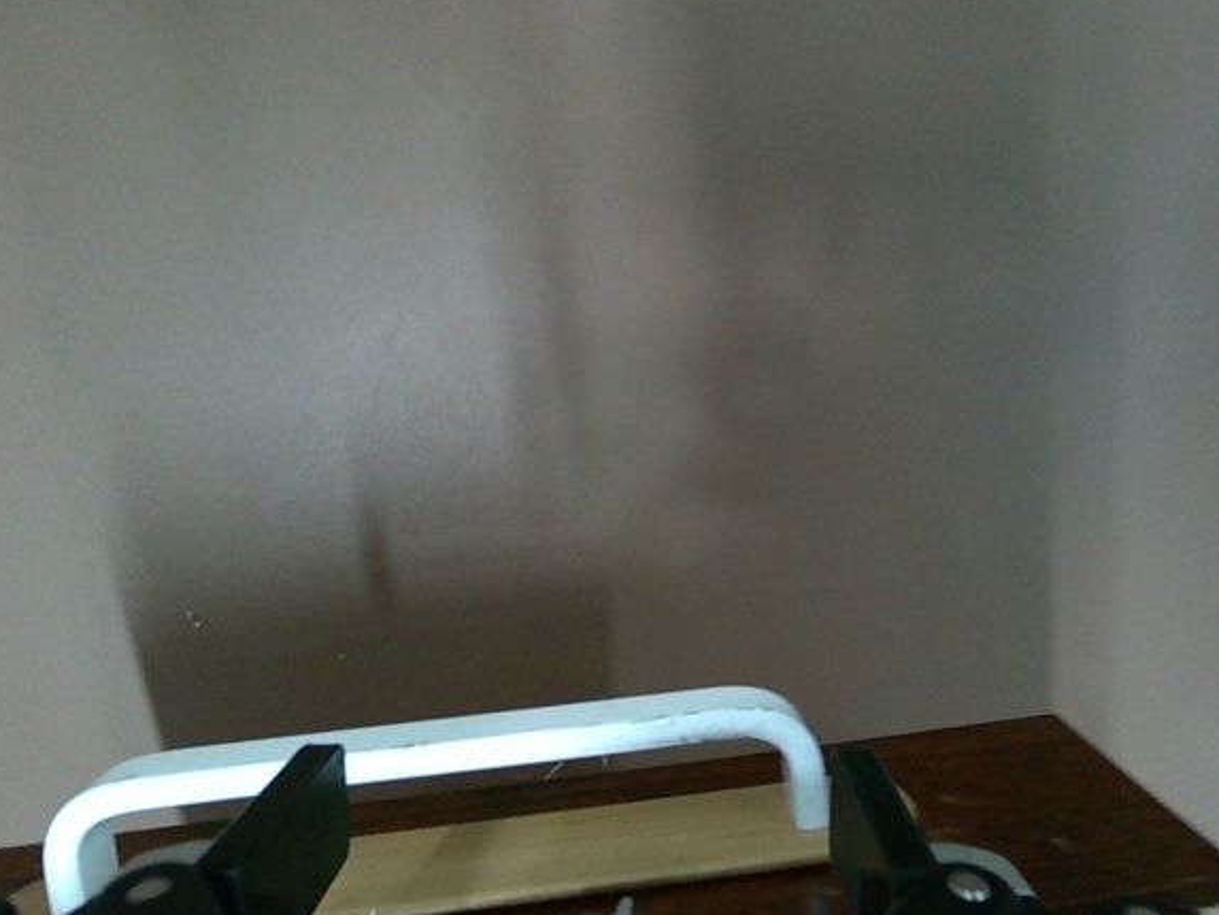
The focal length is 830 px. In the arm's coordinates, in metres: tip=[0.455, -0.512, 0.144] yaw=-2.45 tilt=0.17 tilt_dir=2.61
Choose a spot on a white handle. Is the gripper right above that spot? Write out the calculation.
White handle: pixel (79, 860)
Going straight down, the gripper lands at: (591, 724)
Gap right in the picture ≈ -0.110 m
Gap up in the picture ≈ -0.025 m
Picture right, in the arm's axes = (cos(yaw), sin(yaw)) = (cos(-2.45), sin(-2.45)) = (-0.770, -0.638)
Picture up, in the arm's axes = (-sin(yaw), cos(yaw)) = (0.638, -0.770)
Move = gap right · picture right + gap up · picture up = -0.110 · (-0.770, -0.638) + (-0.025) · (0.638, -0.770) = (0.069, 0.089) m
Target = tip + move = (0.455, -0.512) + (0.069, 0.089) = (0.524, -0.423) m
Distance to move = √(0.069² + 0.089²) = 0.113 m
Lined up (within 0.02 m)? 0.113 ≥ 0.02, so no
